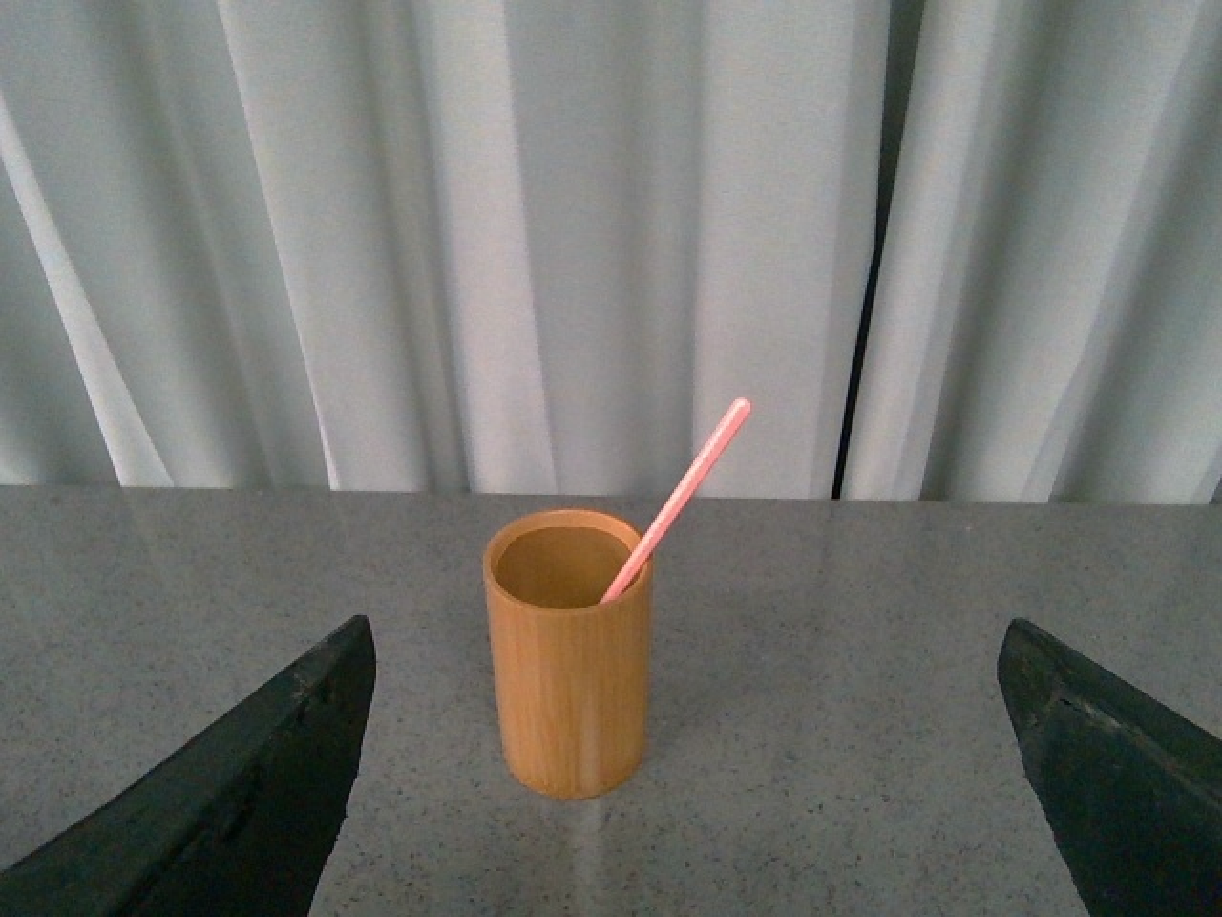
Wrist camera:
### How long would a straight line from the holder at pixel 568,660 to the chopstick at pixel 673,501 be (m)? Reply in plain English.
About 0.084 meters apart.

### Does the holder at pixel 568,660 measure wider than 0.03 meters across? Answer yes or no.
yes

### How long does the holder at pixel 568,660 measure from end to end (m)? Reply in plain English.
Around 0.147 meters long.

